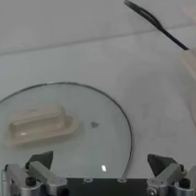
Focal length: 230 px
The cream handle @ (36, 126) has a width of 4.5 centimetres.
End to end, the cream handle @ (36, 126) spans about 10.1 centimetres.
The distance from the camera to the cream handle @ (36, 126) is 33.7 centimetres.
